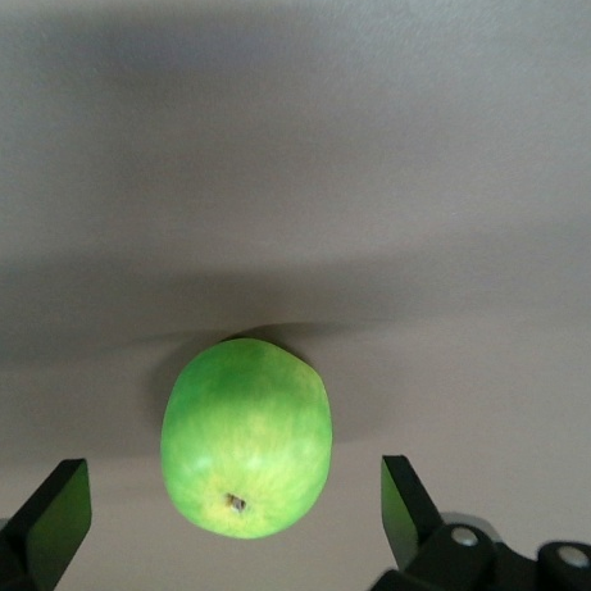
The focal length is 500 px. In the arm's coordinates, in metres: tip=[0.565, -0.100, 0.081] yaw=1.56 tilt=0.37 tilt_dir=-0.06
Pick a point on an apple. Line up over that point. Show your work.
Apple: at (246, 453)
Where the gripper would land: (243, 374)
Gap right in the image ≈ 0.002 m
Gap up in the image ≈ -0.019 m
Image right, in the arm's axes = (cos(yaw), sin(yaw)) = (cos(1.56), sin(1.56)) = (0.011, 1.000)
Image up, in the arm's axes = (-sin(yaw), cos(yaw)) = (-1.000, 0.011)
Move = gap right × image right + gap up × image up = 0.002 × (0.011, 1.000) + (-0.019) × (-1.000, 0.011) = (0.019, 0.002) m
New position = tip + move = (0.565, -0.100) + (0.019, 0.002) = (0.584, -0.098) m
Length of the move = √(0.019² + 0.002²) = 0.019 m
Lined up to begin with (within 0.02 m)? 0.019 < 0.02, so yes
